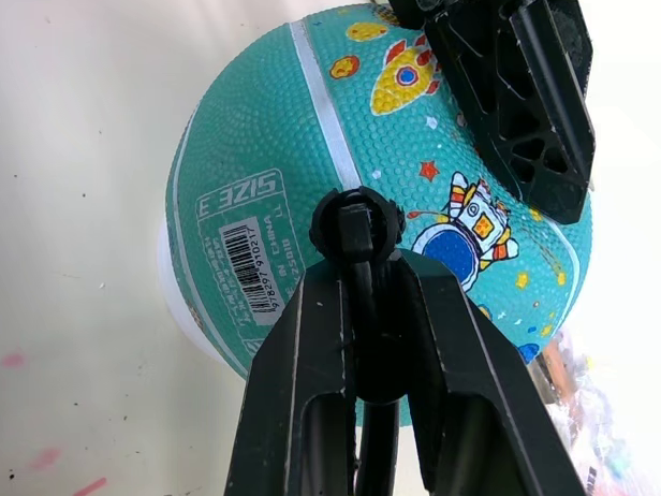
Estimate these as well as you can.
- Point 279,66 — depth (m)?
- 0.125 m
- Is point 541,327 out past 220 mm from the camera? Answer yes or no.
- No
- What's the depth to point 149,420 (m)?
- 0.176 m
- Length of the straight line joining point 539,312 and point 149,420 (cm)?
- 15.7 cm
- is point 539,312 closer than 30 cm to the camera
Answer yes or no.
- Yes
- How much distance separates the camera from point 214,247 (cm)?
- 12.2 cm
